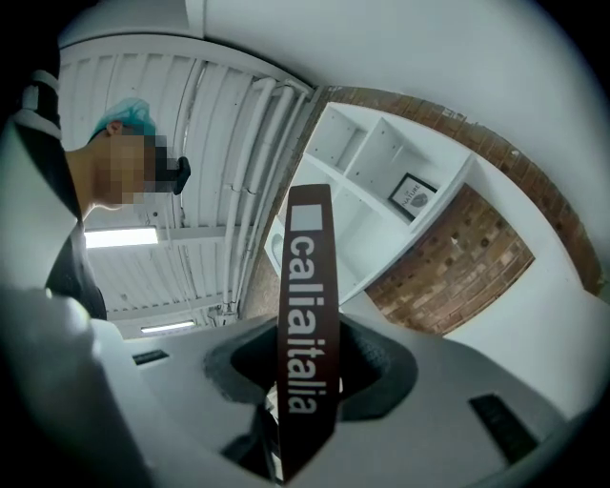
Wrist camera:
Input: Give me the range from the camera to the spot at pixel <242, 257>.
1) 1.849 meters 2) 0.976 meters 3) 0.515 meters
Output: 1
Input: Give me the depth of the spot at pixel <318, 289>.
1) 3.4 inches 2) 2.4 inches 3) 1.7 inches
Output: 1
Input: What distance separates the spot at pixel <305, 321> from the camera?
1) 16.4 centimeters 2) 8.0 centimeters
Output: 2
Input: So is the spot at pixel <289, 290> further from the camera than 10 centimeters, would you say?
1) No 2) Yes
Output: 1
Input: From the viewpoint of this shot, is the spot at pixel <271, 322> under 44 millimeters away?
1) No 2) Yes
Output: 1
